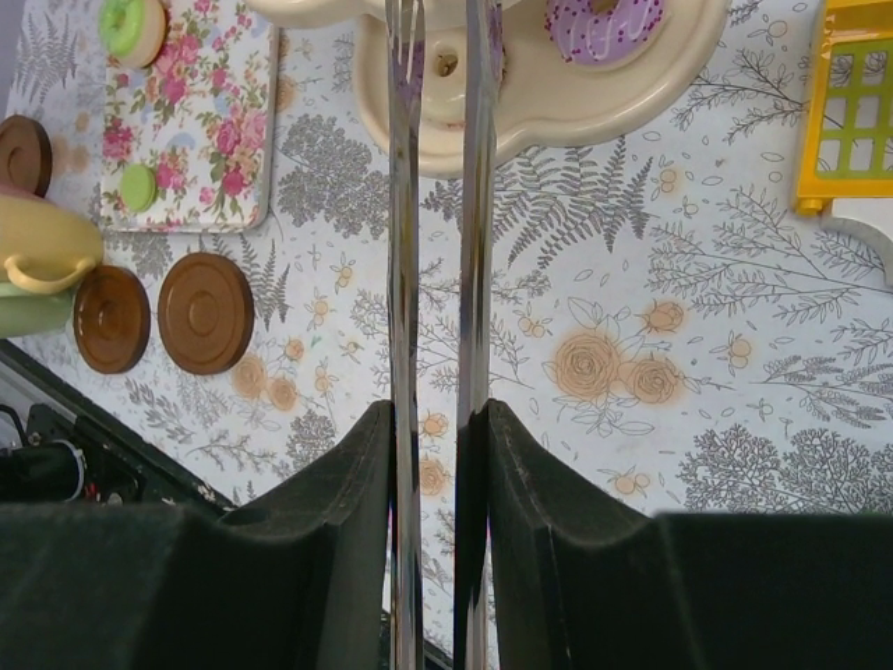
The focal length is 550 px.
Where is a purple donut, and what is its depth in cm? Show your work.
Position in the image: (609, 38)
Edges: (550, 33), (653, 33)
Apparent size = 653 − 550 = 103 px
Physical size ≈ 5.8 cm
Depth = focal length × physical size / apparent size = 550 × 5.8 / 103 = 31.0 cm
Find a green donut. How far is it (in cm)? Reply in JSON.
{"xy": [119, 38], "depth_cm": 49.0}
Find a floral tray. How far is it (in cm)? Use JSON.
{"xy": [190, 115], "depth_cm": 49.7}
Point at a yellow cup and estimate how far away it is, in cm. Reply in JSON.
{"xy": [50, 244], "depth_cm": 50.6}
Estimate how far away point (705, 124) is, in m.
0.32
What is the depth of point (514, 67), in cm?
35.6
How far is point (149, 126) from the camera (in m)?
0.52
